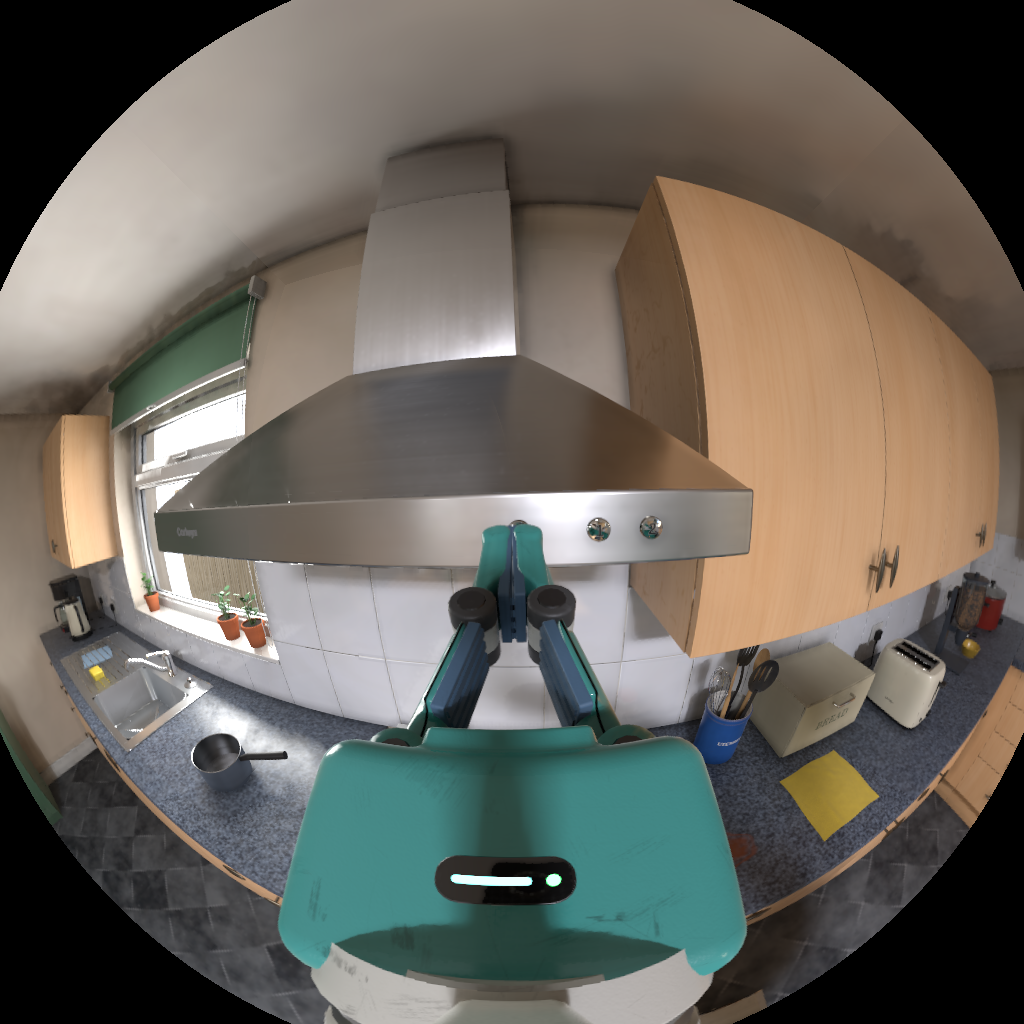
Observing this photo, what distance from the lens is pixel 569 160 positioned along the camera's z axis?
42.4 cm

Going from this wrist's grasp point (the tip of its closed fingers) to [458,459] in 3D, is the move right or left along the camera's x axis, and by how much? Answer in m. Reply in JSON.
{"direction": "left", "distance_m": 0.039}

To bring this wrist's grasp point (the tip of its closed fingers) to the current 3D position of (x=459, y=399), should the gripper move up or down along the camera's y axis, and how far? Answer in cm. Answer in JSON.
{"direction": "up", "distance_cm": 13.5}

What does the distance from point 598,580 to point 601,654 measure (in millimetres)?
189

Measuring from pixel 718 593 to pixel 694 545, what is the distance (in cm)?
23.4

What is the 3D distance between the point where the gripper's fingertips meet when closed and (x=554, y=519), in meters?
0.08

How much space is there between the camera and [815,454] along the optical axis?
0.33 m

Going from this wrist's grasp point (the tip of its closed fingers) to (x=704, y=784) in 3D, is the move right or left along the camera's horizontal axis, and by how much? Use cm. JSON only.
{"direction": "right", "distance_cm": 3.1}

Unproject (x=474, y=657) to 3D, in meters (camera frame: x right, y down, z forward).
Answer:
(-0.010, 0.040, 0.085)

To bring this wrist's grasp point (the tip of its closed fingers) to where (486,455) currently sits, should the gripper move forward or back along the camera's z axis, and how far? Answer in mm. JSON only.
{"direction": "forward", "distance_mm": 108}

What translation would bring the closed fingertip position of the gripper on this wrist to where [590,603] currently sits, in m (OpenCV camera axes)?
(0.171, 0.178, 0.569)

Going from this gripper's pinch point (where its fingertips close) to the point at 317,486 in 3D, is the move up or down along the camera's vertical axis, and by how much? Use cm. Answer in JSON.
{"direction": "up", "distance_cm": 4.2}

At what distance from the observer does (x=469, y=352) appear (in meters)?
0.43

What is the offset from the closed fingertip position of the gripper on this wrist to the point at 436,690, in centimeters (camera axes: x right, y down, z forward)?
(-1.9, 2.0, -6.3)

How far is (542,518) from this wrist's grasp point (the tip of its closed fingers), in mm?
77

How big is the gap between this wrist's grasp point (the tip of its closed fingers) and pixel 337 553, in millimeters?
153

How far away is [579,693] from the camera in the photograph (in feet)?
0.23

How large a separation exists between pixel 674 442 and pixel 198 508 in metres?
0.44

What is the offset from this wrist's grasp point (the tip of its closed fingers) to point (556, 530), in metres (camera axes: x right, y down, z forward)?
(0.027, -0.011, 0.073)

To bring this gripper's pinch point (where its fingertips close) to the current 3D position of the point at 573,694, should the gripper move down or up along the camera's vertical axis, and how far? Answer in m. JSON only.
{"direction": "down", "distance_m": 0.020}
